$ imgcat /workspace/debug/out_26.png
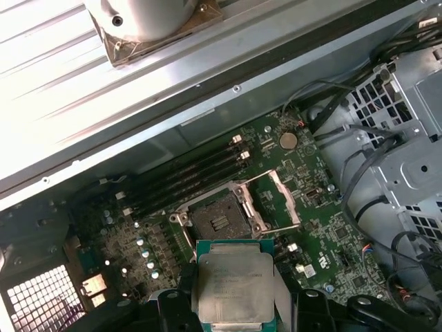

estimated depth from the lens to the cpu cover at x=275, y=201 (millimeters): 320
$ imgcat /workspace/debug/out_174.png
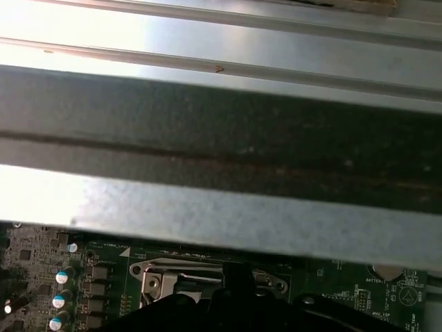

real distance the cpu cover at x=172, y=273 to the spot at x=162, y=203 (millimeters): 157
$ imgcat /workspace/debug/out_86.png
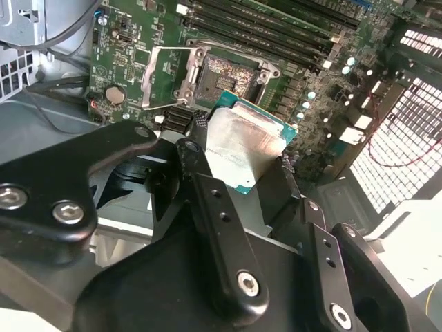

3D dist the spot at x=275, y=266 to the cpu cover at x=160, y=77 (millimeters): 263
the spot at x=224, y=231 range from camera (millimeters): 71
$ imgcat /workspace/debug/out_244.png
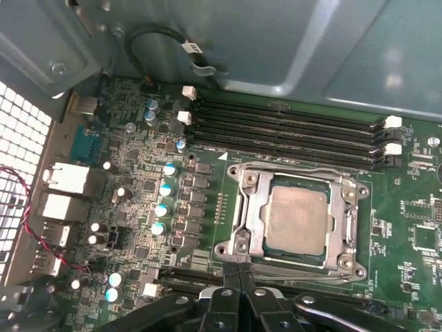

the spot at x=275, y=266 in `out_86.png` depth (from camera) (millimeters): 78
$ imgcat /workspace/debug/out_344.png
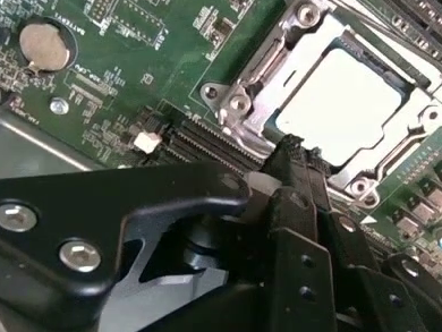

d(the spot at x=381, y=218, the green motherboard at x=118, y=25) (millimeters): 153
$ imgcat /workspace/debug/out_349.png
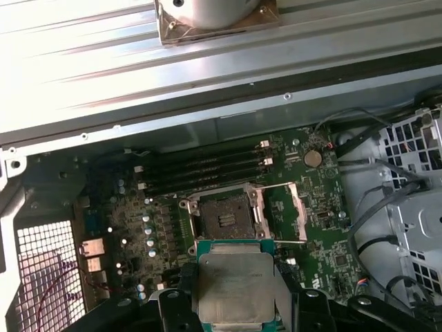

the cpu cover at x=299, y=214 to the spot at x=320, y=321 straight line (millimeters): 235
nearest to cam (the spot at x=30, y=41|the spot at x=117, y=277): spot at x=117, y=277
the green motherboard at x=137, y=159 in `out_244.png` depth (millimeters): 201
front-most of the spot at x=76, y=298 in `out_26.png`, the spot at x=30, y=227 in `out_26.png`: spot at x=30, y=227 in `out_26.png`
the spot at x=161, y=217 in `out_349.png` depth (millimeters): 320
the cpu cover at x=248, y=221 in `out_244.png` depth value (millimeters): 185
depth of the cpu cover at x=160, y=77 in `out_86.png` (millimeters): 297
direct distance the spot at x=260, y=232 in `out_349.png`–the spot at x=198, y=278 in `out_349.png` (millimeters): 170
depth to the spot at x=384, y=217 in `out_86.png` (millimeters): 237
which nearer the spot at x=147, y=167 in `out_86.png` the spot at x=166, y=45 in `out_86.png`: spot at x=147, y=167 in `out_86.png`
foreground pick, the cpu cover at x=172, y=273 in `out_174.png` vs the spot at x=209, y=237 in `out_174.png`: spot at x=209, y=237 in `out_174.png`
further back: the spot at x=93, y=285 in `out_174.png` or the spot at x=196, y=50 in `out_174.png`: spot at x=196, y=50 in `out_174.png`
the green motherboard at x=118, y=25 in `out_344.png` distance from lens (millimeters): 191
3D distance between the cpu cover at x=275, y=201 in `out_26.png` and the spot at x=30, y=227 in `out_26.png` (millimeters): 241
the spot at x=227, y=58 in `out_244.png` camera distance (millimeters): 186
